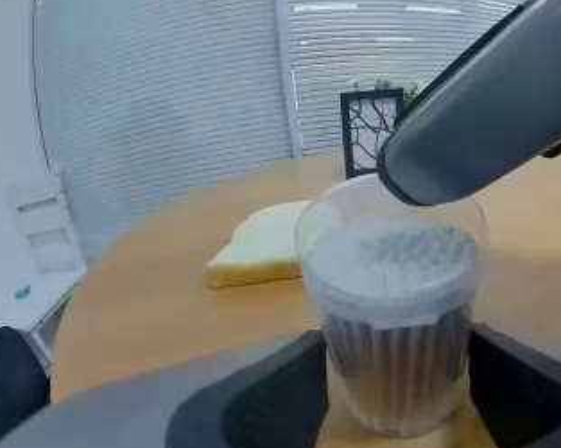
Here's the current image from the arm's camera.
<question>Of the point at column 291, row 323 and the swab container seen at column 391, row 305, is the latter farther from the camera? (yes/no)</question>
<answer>No.</answer>
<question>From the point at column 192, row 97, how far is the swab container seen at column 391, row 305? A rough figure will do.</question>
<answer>About 105 centimeters.</answer>
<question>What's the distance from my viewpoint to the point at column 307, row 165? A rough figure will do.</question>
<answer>About 67 centimeters.</answer>
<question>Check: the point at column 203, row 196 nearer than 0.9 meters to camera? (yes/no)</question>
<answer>Yes.</answer>
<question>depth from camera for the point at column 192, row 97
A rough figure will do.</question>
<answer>About 94 centimeters.</answer>
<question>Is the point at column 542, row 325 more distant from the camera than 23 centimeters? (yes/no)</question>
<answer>No.</answer>
